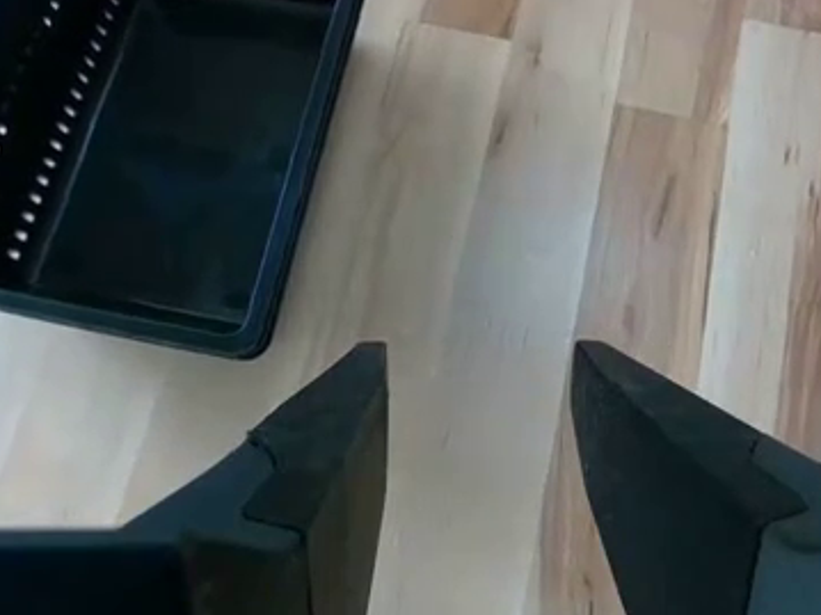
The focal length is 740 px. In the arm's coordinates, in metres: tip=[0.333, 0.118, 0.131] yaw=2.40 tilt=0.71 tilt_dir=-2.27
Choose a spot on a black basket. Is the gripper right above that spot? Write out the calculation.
Black basket: pixel (131, 94)
Spot straight below the gripper: (472, 464)
Gap right in the picture ~ -0.128 m
Gap up in the picture ~ 0.138 m
Picture right, in the arm's axes = (cos(yaw), sin(yaw)) = (cos(2.40), sin(2.40)) = (-0.737, 0.675)
Picture up, in the arm's axes = (-sin(yaw), cos(yaw)) = (-0.675, -0.737)
Move = gap right * picture right + gap up * picture up = -0.128 * (-0.737, 0.675) + 0.138 * (-0.675, -0.737) = (0.001, -0.188) m
Target = tip + move = (0.333, 0.118) + (0.001, -0.188) = (0.334, -0.070) m
Distance to move = sqrt(0.001**2 + (-0.188)**2) = 0.188 m
Lined up (within 0.02 m)? 0.188 >= 0.02, so no
